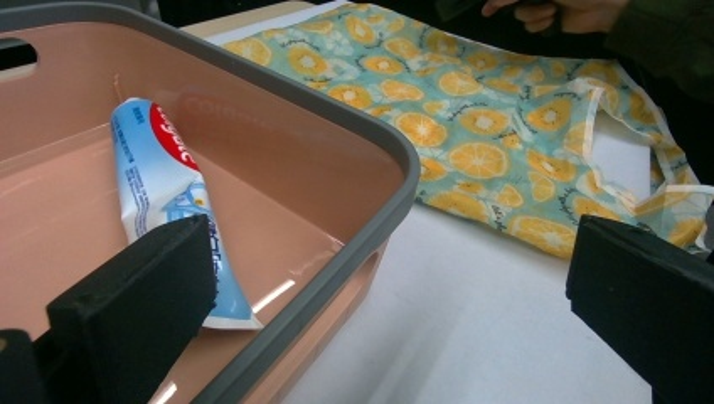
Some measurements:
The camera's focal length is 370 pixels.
Is the surface at (595, 175) further back in the scene than the surface at (327, 192)?
Yes.

Is the surface at (617, 233) further back in the scene than the surface at (602, 68)?
No.

Is the surface at (485, 194) further back in the scene than the surface at (563, 379)?
Yes.

what depth is the surface at (506, 78) at
Maybe 44.3 centimetres.

